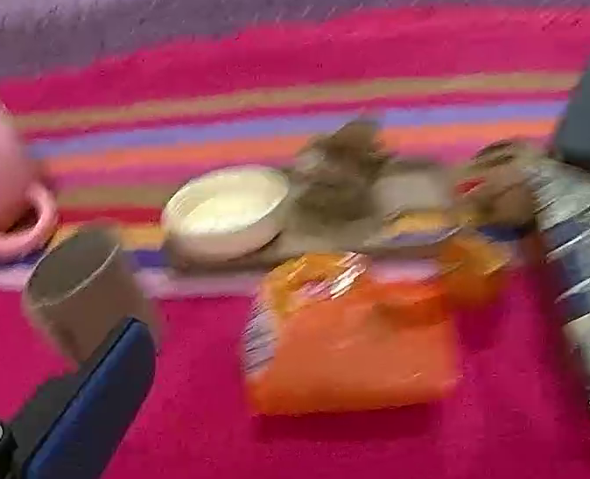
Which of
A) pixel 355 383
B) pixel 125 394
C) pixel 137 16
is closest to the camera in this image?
pixel 125 394

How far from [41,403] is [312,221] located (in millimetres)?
200

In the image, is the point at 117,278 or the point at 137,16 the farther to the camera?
the point at 137,16

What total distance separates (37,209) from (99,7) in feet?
2.621

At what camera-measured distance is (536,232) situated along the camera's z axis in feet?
0.763

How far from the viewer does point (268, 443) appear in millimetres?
187

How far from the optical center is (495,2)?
2.842ft

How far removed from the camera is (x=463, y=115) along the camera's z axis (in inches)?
12.70

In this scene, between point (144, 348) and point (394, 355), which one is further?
point (394, 355)

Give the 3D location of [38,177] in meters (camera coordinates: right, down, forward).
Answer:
(-0.155, -0.032, 0.297)

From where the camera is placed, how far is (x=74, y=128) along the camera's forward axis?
376mm

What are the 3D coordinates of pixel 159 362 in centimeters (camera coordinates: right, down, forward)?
(-5.8, 5.3, 22.3)

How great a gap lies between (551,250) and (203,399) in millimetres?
147

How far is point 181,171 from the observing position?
32.4 cm

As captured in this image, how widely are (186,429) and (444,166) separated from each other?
0.634 feet

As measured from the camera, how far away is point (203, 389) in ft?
0.686

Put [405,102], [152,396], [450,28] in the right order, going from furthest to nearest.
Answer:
[450,28]
[405,102]
[152,396]

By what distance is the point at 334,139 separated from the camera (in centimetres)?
26.4

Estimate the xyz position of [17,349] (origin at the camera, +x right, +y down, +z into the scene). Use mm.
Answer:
(-134, 56, 234)

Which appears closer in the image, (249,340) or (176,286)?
(249,340)

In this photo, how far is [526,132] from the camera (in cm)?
30.2

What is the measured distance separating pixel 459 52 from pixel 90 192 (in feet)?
0.905

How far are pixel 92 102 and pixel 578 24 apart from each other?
0.410 metres
